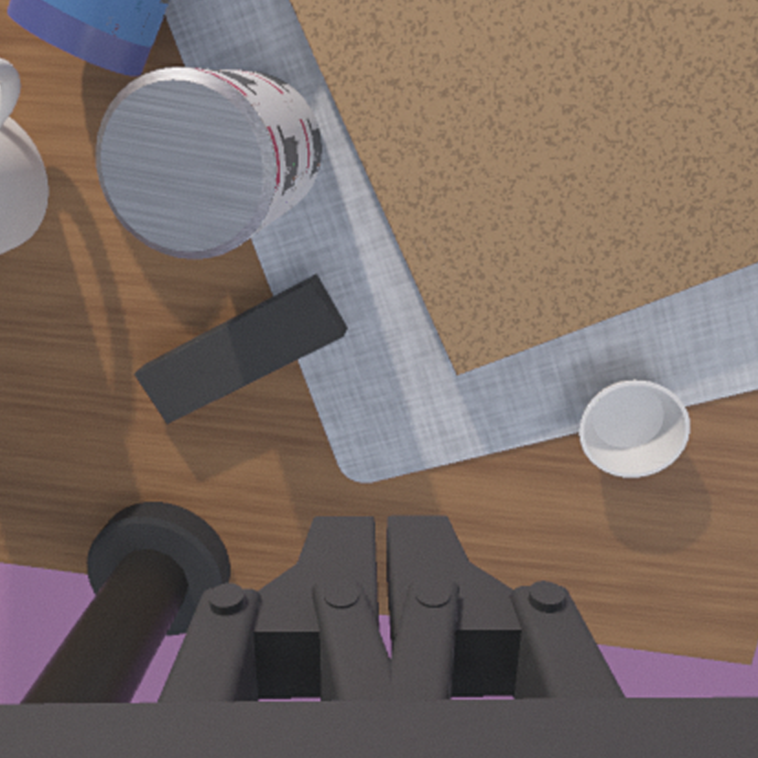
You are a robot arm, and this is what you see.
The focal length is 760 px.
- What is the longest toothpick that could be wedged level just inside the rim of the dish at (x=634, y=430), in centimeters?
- 5.2 centimeters
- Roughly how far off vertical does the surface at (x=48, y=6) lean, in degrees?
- 86°
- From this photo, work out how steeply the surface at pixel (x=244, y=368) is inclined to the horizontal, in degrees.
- 0°
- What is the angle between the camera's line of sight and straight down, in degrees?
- 22°
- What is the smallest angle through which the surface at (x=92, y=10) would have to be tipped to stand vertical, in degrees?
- 62°
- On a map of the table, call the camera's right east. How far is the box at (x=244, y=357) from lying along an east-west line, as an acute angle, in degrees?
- 29°
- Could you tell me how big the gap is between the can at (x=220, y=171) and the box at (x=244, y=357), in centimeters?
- 3.7 centimeters
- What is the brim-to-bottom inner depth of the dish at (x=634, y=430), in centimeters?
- 1.7 centimeters
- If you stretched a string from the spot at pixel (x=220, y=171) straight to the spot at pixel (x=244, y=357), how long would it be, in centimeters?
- 14.7 centimeters
